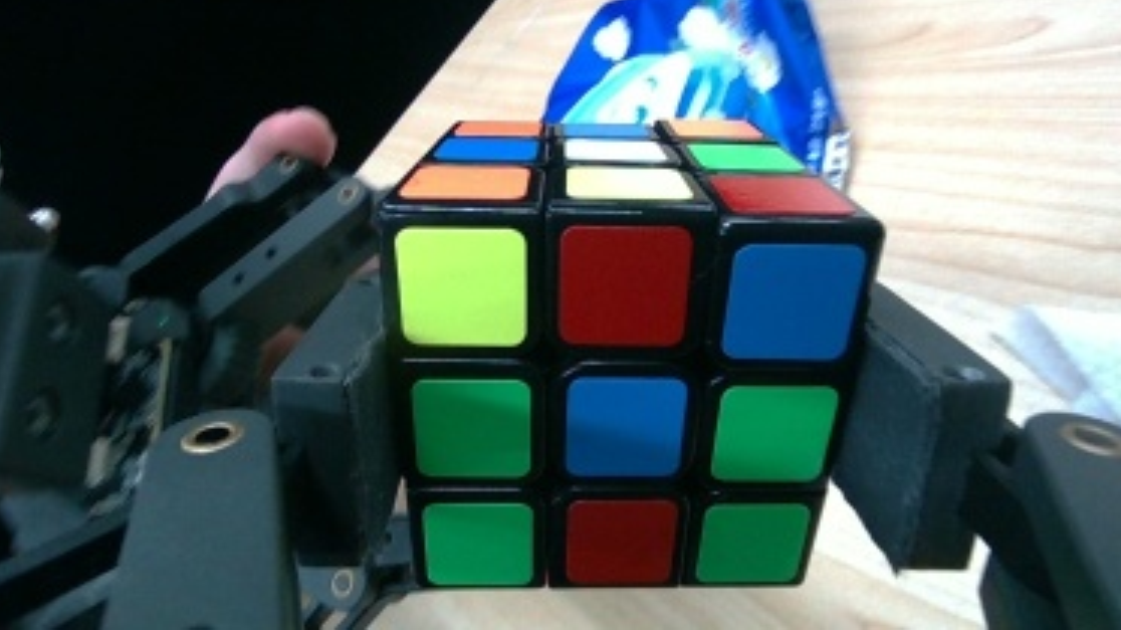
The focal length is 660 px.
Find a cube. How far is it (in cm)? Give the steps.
Pixel: (625, 360)
Edge pixels: (393, 354), (863, 354)
Size in the image = 863 - 393 = 470 px
True size ≈ 5.7 cm
Distance = focal length · true size / size in the image = 660 · 5.7 / 470 = 8.0 cm
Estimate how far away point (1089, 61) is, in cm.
22.5
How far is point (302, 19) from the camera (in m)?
1.039
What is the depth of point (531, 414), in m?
0.081
